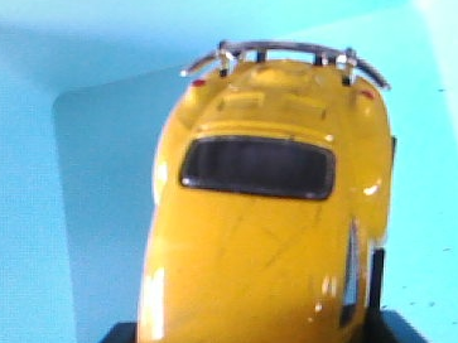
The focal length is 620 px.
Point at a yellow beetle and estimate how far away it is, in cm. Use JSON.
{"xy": [273, 168], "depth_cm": 9.8}
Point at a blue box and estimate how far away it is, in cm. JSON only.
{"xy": [42, 81], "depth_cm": 34.9}
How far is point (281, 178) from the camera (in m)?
0.098
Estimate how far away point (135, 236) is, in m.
0.343
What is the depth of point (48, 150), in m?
0.354
